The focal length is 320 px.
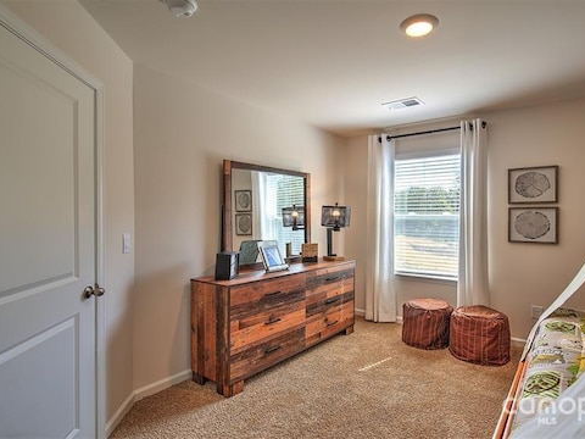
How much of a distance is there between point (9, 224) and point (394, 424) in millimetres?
2195

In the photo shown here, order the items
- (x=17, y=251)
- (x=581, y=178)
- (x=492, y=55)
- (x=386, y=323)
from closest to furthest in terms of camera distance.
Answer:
1. (x=17, y=251)
2. (x=492, y=55)
3. (x=581, y=178)
4. (x=386, y=323)

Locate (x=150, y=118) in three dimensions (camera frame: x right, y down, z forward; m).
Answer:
(-1.01, -0.73, 2.47)

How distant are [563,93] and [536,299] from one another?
193 cm

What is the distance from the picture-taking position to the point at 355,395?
2.29 m

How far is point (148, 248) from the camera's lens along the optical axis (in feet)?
8.08

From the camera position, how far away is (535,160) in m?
2.90

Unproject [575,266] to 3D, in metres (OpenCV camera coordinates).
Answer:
(2.64, 0.44, 2.70)

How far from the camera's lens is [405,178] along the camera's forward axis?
3.83 m

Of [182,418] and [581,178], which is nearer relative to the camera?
[182,418]

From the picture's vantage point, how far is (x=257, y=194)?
319 cm

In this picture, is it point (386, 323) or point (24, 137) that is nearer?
point (24, 137)

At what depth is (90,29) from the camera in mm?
1868

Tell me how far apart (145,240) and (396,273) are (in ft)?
9.20

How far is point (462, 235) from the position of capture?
3.24 m

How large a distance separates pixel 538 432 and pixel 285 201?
9.38 ft

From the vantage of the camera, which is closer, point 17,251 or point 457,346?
point 17,251

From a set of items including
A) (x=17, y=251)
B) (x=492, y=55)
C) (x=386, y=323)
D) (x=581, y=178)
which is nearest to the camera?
(x=17, y=251)

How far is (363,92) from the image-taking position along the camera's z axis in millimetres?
2758

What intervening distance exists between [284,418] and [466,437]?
1.10m

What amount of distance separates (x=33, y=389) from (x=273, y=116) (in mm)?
2788

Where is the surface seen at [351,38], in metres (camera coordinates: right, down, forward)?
(0.37, -1.10, 1.92)

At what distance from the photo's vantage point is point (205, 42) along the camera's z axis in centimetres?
206
